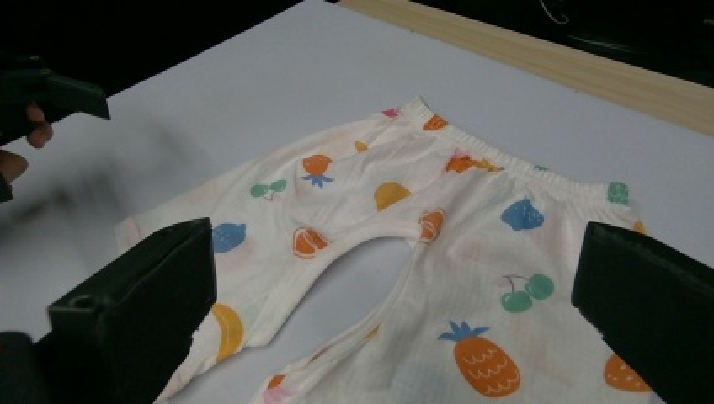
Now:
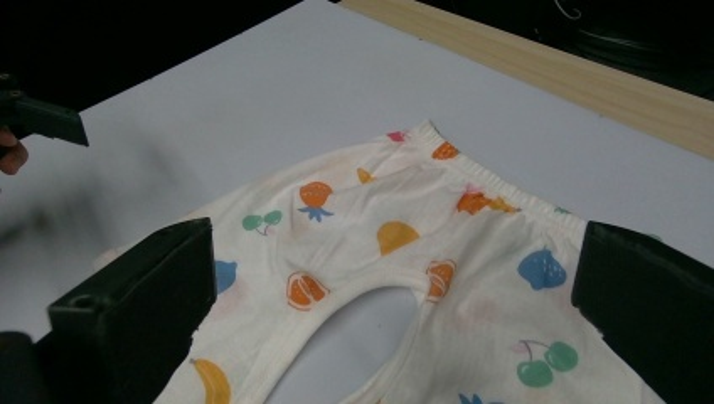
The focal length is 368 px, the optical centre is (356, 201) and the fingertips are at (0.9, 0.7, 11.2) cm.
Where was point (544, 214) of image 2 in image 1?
[525, 171]
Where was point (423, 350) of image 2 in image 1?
[416, 283]
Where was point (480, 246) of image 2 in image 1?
[467, 199]
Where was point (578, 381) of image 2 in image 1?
[554, 306]
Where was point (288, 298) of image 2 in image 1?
[294, 250]
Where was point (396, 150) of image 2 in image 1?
[390, 124]
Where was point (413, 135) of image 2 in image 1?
[405, 111]
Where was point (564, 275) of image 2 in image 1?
[542, 219]
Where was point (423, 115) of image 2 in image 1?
[415, 93]
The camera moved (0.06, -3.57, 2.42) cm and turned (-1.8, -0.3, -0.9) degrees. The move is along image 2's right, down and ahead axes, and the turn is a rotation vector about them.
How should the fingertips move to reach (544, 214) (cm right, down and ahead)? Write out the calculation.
Same point in image 1: (525, 171)
Lens distortion: small
Without the rotation = (525, 171) rotated by (1.8, 0.3, 0.9) degrees = (528, 162)
Parallax in y = 162 - 214 = -52 px
Pixels from centre = 162 - 201 = -39 px
Depth = (focal length × move down - pixels from centre × move ahead) / parallax = (368 × (-3.57) - (-39) × 2.42) / (-52) = (-1313.76 - (-94.38)) / (-52) = -1219.38 / (-52) = 23.4 cm
Right of the camera = (x - centre x) × depth / focal length = (544 - 356) × 23.4 / 368 = 12.0 cm
Down from the camera = (y - centre y) × depth / focal length = (214 - 201) × 23.4 / 368 = 0.8 cm
From the fingertips = (right, down, depth) - fingertips = (12.0, 0.8, 23.4) - (0.9, 0.7, 11.2) = (11.1, 0.1, 12.2) cm
Between the fingers? no
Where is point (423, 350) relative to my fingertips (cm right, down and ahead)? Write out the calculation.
Same point in image 1: (416, 283)
Lens distortion: small
Without the rotation = (416, 283) rotated by (1.8, 0.3, 0.9) degrees = (416, 272)
Parallax in y = 272 - 350 = -78 px
Pixels from centre = 272 - 201 = 71 px
Depth = (focal length × move down - pixels from centre × move ahead) / parallax = (368 × (-3.57) - 71 × 2.42) / (-78) = (-1313.76 - 171.82) / (-78) = -1485.58 / (-78) = 19.0 cm
Right of the camera = (x - centre x) × depth / focal length = (423 - 356) × 19.0 / 368 = 3.5 cm
Down from the camera = (y - centre y) × depth / focal length = (350 - 201) × 19.0 / 368 = 7.7 cm
From the fingertips = (right, down, depth) - fingertips = (3.5, 7.7, 19.0) - (0.9, 0.7, 11.2) = (2.6, 7.0, 7.8) cm
Between the fingers? no
